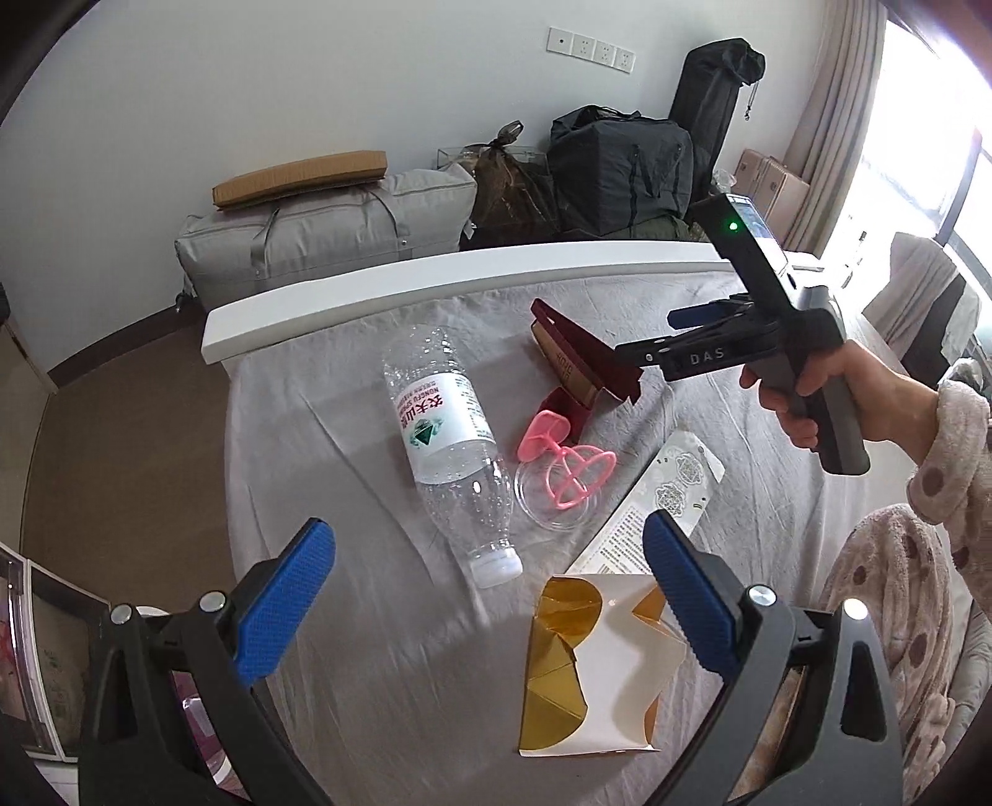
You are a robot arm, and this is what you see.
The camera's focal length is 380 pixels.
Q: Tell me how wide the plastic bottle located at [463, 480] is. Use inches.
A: I'd put it at 2.3 in.
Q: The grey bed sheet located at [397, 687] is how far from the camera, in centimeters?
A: Roughly 19.8 cm from the viewpoint.
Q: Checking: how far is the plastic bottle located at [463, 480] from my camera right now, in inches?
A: 9.4 in, roughly.
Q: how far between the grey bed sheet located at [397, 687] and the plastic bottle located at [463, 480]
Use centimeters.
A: Roughly 15.0 cm in a straight line.
